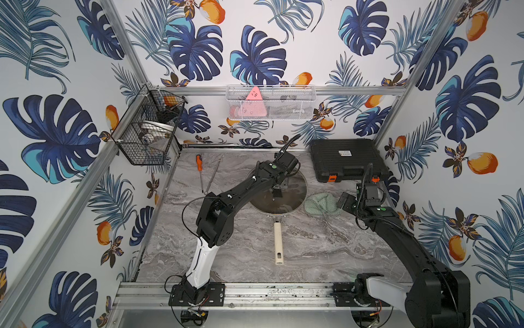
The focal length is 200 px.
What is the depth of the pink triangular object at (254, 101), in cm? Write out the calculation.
Real span ≈ 13.1 cm
Endpoints: (254, 86), (254, 116)
Span in pixels = 116 − 86 = 30 px
Distance from the camera = focal length × real span / span in pixels = 200 × 13.1 / 30 = 87.3 cm
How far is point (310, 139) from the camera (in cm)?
121.9
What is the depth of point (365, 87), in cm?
95.5
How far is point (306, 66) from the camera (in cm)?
87.7
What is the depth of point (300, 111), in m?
0.903
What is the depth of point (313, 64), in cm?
87.6
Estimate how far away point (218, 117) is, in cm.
110.1
